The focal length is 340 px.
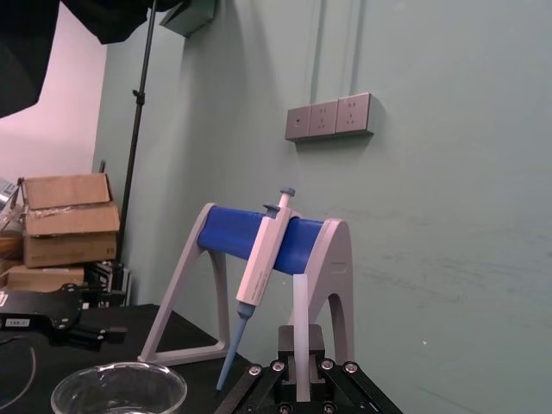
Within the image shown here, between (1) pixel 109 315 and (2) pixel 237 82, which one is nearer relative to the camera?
(1) pixel 109 315

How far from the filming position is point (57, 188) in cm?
166.6

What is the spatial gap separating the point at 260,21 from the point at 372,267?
916 mm

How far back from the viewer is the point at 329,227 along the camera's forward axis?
36.5 centimetres

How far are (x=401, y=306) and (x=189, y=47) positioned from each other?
142.2 centimetres

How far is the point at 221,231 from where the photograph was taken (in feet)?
1.711

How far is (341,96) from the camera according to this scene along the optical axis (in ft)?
2.883

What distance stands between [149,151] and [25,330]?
1482mm

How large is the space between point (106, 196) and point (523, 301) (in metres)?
1.809

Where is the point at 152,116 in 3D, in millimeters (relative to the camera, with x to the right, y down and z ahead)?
(-663, -503, 1763)

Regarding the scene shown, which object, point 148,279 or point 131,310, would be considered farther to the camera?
point 148,279

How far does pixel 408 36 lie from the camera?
0.758 metres

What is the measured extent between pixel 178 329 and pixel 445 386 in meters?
0.536

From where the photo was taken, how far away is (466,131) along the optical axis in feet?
2.135

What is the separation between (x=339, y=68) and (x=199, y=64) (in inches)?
30.97

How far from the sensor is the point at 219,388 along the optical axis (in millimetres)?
373

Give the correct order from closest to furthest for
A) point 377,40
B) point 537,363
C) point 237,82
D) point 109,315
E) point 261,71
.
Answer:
point 537,363
point 109,315
point 377,40
point 261,71
point 237,82

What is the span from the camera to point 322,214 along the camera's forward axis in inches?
34.81

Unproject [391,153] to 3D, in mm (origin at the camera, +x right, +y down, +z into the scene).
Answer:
(250, -133, 760)

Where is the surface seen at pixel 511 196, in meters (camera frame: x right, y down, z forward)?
(0.405, -0.028, 0.586)

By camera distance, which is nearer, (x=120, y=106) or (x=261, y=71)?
(x=261, y=71)

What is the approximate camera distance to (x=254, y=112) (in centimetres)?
113.4

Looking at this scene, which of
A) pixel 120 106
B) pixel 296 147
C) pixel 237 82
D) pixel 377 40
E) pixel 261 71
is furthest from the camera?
pixel 120 106
